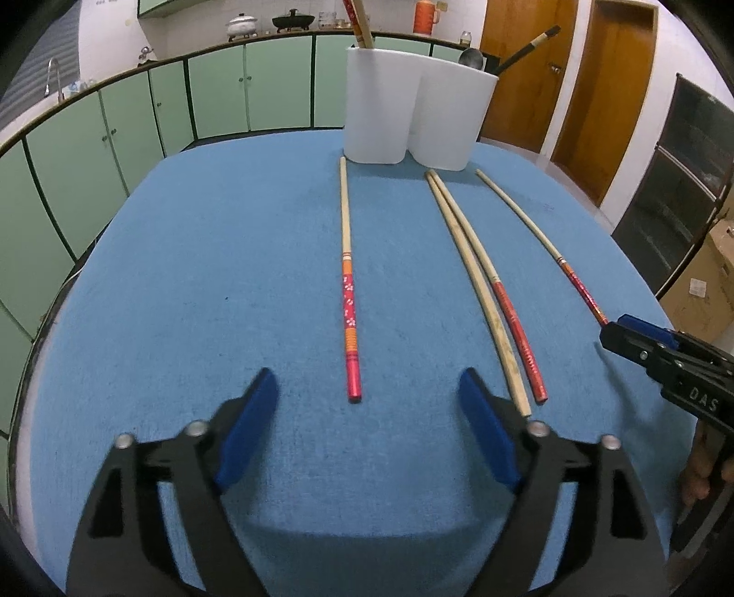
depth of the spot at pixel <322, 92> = 147.3 centimeters
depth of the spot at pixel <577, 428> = 10.8 centimeters
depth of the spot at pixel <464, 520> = 8.4 centimeters
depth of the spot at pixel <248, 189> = 22.4 centimeters
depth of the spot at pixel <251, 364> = 12.3 centimeters
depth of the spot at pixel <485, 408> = 8.6 centimeters
